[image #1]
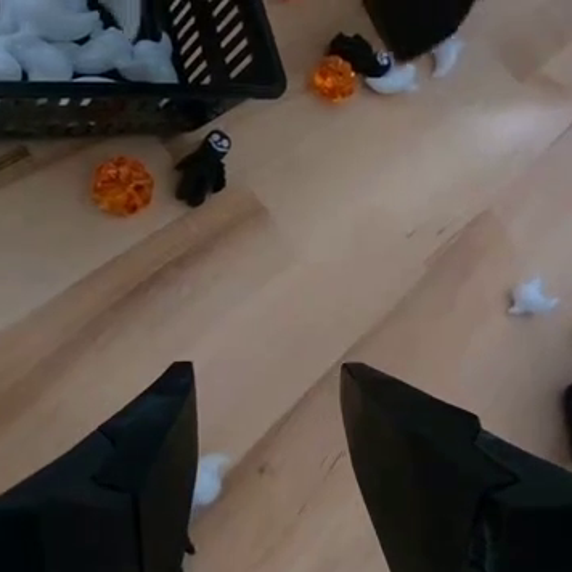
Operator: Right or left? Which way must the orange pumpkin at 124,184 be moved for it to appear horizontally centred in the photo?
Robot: right
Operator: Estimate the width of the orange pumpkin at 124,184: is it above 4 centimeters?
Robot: No
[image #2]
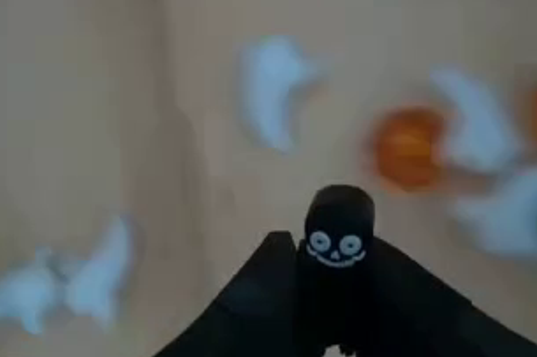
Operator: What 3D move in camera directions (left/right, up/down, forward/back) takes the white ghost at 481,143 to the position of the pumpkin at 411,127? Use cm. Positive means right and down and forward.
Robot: -1.8, -0.4, 0.2
